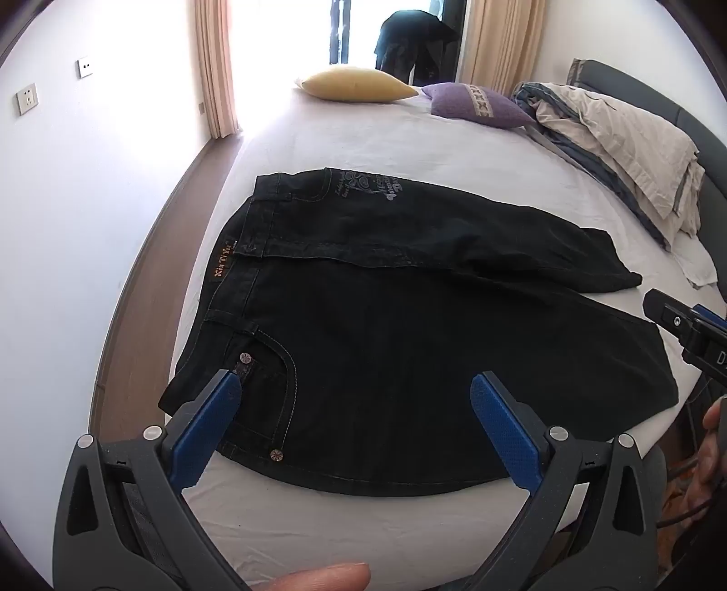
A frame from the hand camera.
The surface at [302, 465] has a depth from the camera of 18.6 cm.
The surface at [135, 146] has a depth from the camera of 85.1 cm.
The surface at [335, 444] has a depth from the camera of 19.8 cm.
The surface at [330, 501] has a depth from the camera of 17.4 cm.
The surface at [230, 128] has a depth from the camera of 200.3 cm.
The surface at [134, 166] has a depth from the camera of 88.0 cm.
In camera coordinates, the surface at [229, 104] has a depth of 182.6 cm.
